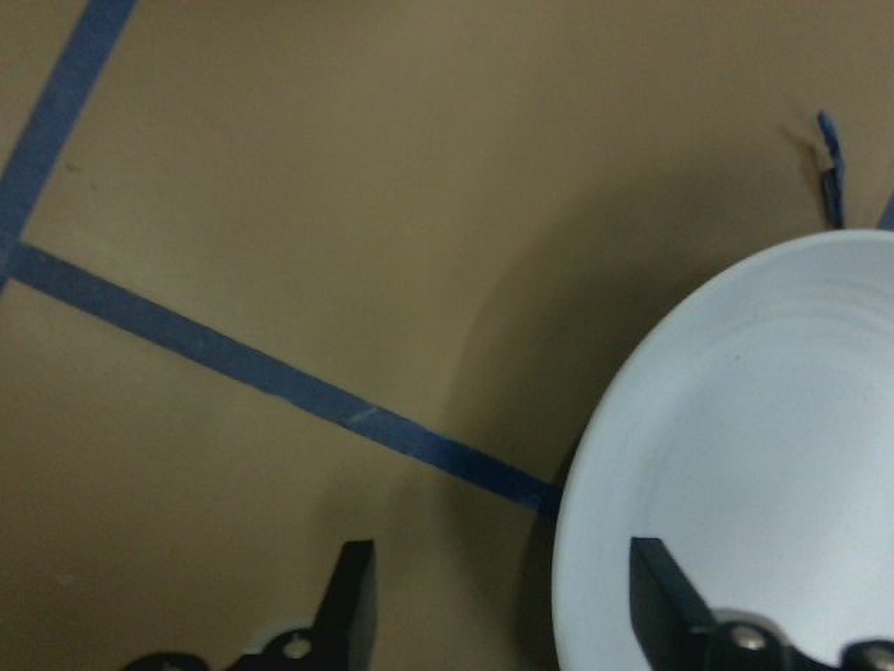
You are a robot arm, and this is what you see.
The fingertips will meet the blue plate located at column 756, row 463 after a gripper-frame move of 4 in to the right, 0 in up and 3 in forward.
